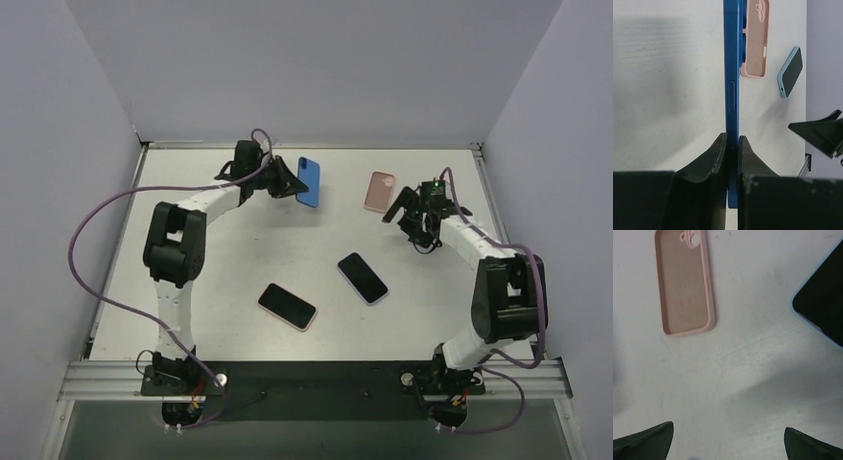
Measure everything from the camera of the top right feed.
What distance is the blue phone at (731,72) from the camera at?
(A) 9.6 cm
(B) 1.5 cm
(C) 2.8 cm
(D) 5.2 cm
A
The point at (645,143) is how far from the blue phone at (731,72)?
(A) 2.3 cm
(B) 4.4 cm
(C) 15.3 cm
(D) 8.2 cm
C
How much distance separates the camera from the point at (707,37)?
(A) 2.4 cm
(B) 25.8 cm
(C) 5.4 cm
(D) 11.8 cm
B
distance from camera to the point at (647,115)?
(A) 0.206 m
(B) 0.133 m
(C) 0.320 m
A
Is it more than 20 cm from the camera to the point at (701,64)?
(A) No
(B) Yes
B
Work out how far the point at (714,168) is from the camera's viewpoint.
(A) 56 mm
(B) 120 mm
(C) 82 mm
C
